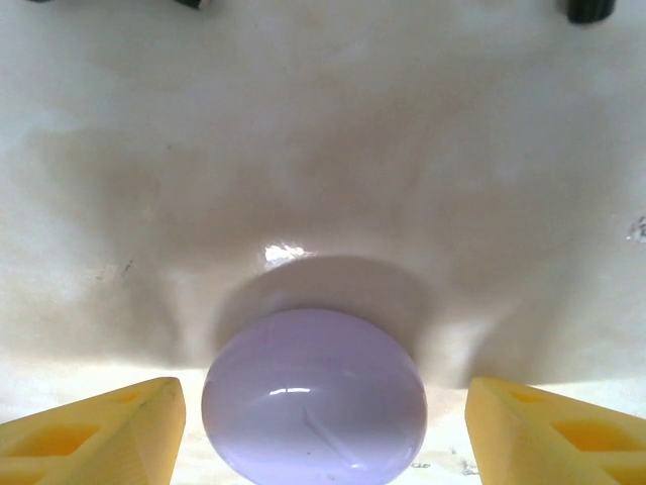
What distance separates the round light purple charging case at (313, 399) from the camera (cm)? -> 7.7 centimetres
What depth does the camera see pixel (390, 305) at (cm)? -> 8.7 centimetres
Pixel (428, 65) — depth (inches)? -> 2.5 inches
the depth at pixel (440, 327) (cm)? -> 8.9 centimetres
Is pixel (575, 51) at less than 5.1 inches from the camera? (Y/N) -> Y
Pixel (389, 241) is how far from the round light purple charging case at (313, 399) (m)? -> 0.034 metres
